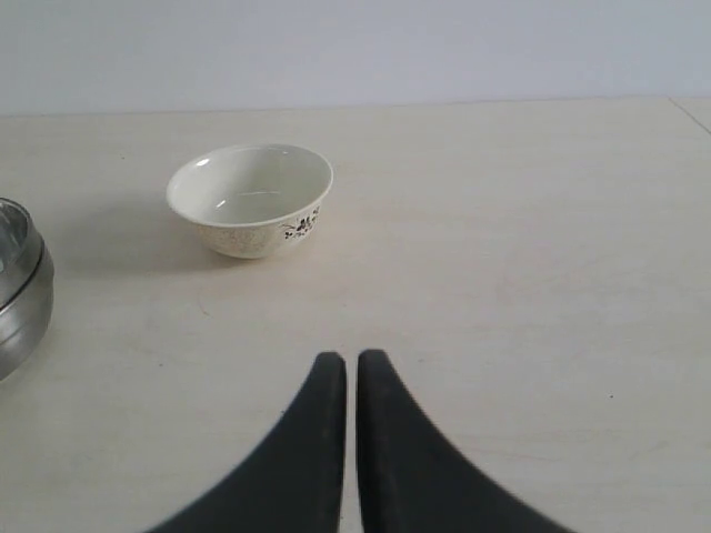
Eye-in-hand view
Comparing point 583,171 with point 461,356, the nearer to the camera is point 461,356.
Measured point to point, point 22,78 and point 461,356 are 23.8 in apart.
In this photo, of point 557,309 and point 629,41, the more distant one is point 629,41.
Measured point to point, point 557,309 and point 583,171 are 8.3 in apart.
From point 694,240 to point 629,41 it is 12.1 in.
